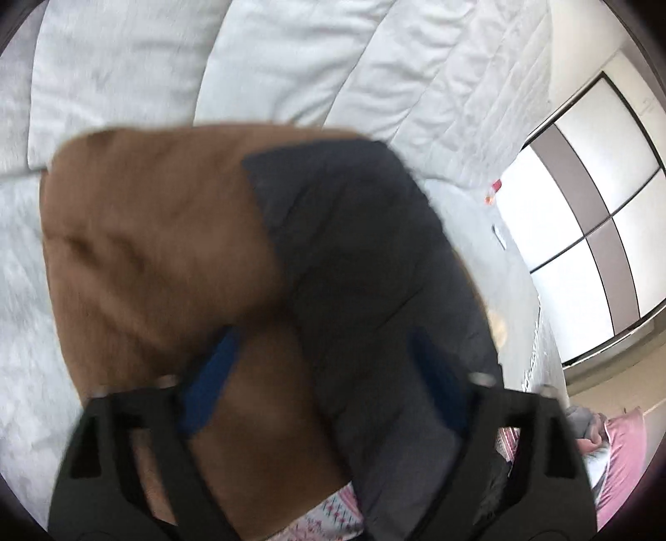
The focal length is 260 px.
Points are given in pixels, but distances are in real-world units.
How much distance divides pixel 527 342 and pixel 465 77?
2.326ft

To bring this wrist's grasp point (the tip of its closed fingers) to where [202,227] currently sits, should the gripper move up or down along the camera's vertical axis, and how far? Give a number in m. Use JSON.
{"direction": "up", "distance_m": 0.052}

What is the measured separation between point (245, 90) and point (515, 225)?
1968mm

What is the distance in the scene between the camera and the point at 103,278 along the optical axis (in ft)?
0.260

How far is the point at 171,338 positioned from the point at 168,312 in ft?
0.038

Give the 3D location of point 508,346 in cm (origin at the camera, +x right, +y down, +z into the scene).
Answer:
(42.7, 19.2, 45.4)

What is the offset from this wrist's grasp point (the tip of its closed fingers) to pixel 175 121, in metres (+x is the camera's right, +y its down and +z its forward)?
(-0.120, -0.150, 0.029)

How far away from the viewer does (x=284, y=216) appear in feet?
0.424

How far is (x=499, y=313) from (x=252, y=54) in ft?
2.123

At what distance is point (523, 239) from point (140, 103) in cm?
206.7

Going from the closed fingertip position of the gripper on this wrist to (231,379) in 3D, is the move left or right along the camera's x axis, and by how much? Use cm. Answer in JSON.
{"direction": "left", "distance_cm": 4.1}

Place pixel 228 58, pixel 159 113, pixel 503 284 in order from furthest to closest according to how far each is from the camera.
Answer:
1. pixel 503 284
2. pixel 159 113
3. pixel 228 58

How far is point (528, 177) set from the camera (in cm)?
130.5

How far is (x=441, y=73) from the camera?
0.747ft

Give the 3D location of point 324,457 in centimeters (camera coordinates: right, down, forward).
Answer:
(0.1, 10.1, 10.6)

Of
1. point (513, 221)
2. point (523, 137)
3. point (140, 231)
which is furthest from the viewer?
point (513, 221)

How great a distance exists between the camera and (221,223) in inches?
4.54

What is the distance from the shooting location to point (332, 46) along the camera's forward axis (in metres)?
0.150

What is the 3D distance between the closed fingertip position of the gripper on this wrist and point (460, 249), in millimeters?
467

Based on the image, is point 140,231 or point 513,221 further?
point 513,221

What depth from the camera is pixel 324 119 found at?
235mm

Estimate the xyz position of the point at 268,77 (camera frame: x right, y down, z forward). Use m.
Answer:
(-0.042, -0.143, 0.156)

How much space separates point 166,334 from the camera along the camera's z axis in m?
0.091

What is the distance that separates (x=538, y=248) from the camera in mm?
1363

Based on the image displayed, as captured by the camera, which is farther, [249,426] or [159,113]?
[159,113]

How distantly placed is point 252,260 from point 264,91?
0.147 metres

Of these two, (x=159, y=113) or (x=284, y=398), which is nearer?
(x=284, y=398)
